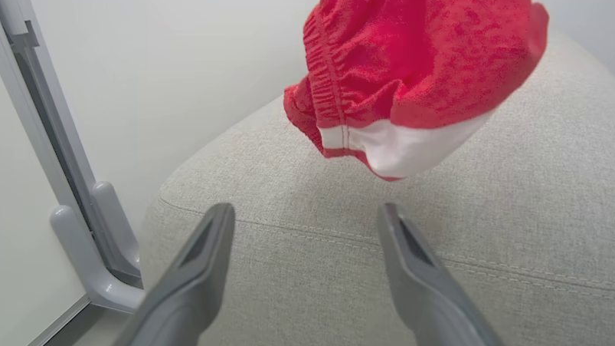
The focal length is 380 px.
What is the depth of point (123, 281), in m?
0.680
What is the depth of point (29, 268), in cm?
54.1
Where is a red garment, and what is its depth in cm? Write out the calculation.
Pixel: (427, 25)
Endpoints: (306, 51), (543, 51)
Apparent span = 543 - 306 = 237 px
True span: about 11.6 cm
Depth = focal length * true span / apparent span = 380 * 11.6 / 237 = 18.6 cm
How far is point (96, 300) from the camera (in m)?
0.642
